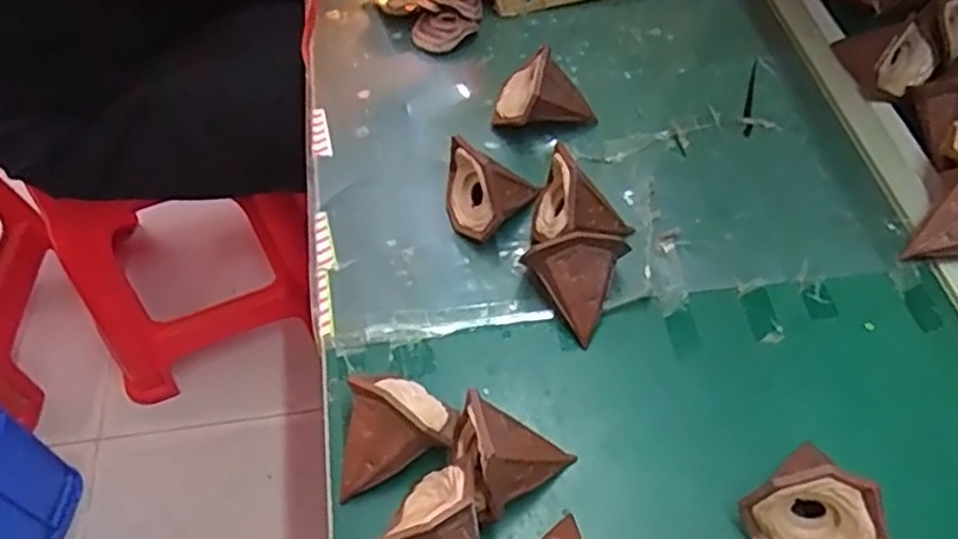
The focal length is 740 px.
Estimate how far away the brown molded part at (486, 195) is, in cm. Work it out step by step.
Edges: (451, 139), (536, 196)
Actual span ≈ 6.8 cm
Span in pixels = sqrt((536 - 451)^2 + (196 - 139)^2) = 102 px
Distance from the camera = focal length * actual span / span in pixels = 740 * 6.8 / 102 = 49.3 cm
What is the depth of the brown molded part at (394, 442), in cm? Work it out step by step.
Edges: (353, 374), (353, 497)
Actual span ≈ 6.7 cm
Span in pixels = 497 - 374 = 123 px
Distance from the camera = focal length * actual span / span in pixels = 740 * 6.7 / 123 = 40.3 cm
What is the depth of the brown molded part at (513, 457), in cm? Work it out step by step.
Edges: (466, 391), (573, 463)
Actual span ≈ 6.7 cm
Span in pixels = sqrt((573 - 466)^2 + (463 - 391)^2) = 129 px
Distance from the camera = focal length * actual span / span in pixels = 740 * 6.7 / 129 = 38.4 cm
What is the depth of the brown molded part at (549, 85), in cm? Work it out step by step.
Edges: (492, 118), (596, 118)
Actual span ≈ 7.6 cm
Span in pixels = 596 - 492 = 104 px
Distance from the camera = focal length * actual span / span in pixels = 740 * 7.6 / 104 = 54.1 cm
